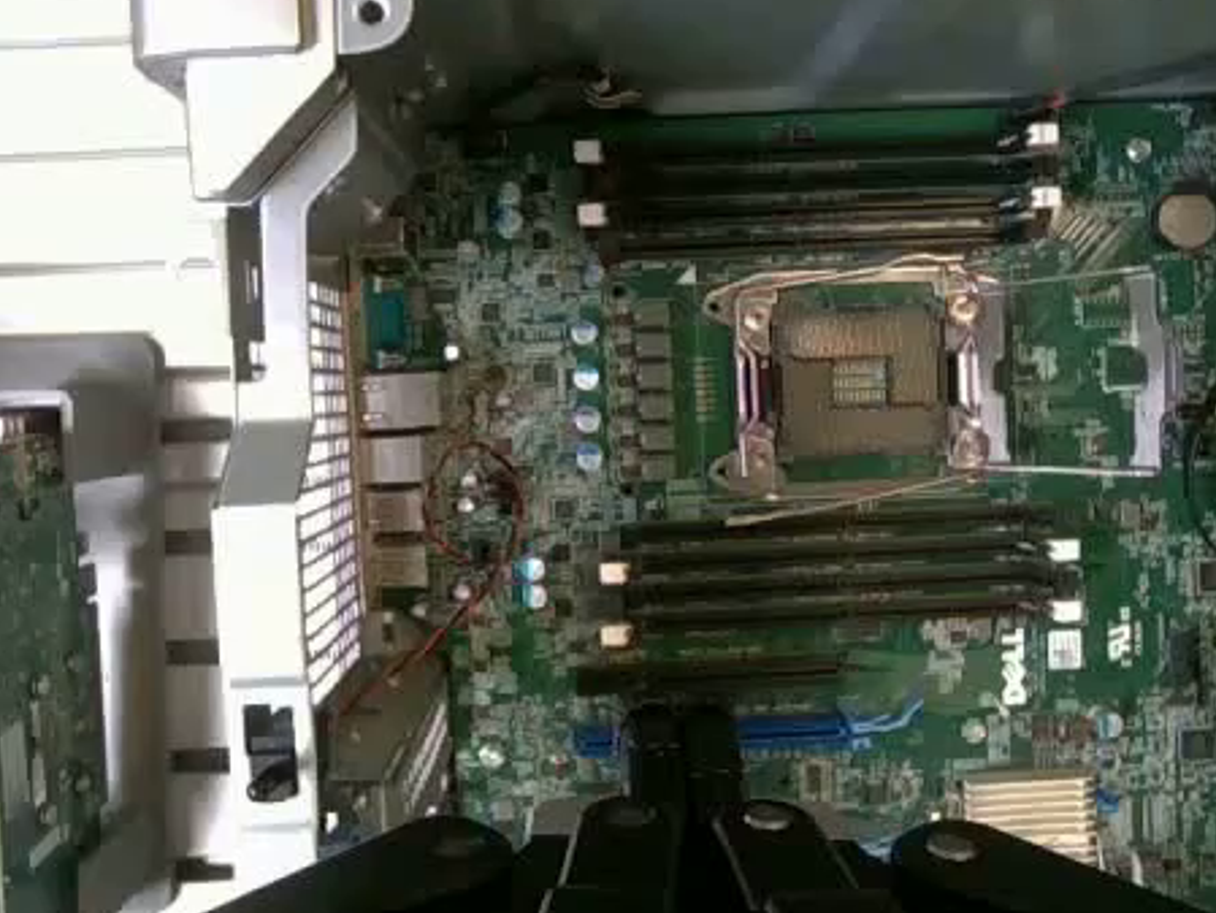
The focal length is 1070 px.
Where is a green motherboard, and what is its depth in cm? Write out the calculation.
Pixel: (583, 358)
Opposite edges: (806, 117), (825, 802)
Apparent size = √((825 − 806)² + (802 − 117)²) = 685 px
Physical size ≈ 23.2 cm
Distance from the camera = focal length × physical size ÷ apparent size = 1070 × 23.2 ÷ 685 = 36.2 cm
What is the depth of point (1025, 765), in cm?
36.3
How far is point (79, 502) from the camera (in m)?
0.369
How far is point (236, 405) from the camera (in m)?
0.223
